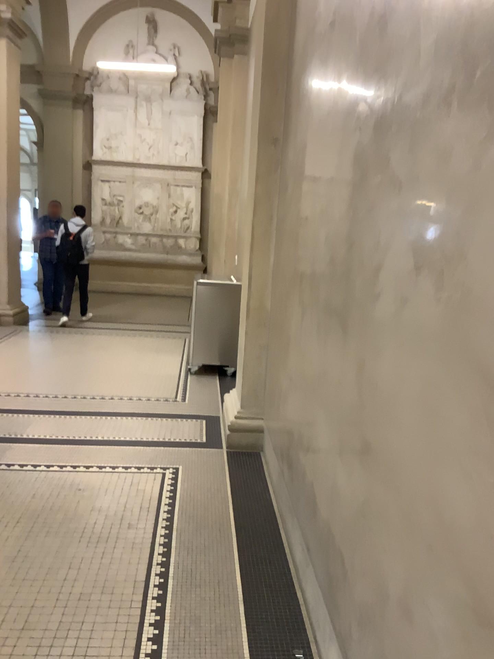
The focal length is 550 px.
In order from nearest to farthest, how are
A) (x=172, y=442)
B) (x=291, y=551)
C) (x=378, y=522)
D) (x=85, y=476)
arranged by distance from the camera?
(x=378, y=522), (x=291, y=551), (x=85, y=476), (x=172, y=442)

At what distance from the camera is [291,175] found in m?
3.17

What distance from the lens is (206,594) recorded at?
2348 millimetres

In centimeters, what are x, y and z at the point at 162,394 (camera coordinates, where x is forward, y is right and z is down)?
(497, -77, 60)

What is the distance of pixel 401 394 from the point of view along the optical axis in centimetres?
137

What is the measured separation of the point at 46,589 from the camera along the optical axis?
7.63 ft

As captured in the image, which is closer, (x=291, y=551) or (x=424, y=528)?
(x=424, y=528)

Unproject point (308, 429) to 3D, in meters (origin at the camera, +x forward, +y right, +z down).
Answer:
(2.43, 0.27, 0.45)

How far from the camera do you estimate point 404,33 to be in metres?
1.47

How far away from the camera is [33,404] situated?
4570 mm

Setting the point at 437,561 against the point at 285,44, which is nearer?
the point at 437,561

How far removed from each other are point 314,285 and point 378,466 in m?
1.14

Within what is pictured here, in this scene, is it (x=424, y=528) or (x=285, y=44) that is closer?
(x=424, y=528)

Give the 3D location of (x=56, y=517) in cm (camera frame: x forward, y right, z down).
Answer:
(289, -100, 100)

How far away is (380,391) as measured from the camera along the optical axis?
5.03 feet

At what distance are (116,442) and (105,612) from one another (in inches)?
70.6

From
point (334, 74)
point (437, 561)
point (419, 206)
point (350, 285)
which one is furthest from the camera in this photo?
point (334, 74)

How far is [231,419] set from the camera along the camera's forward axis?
4.15 m

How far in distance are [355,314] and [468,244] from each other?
797 millimetres

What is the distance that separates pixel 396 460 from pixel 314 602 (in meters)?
1.09

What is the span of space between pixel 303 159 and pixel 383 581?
208cm

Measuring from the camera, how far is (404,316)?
1387mm

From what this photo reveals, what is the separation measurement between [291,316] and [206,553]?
1.27m
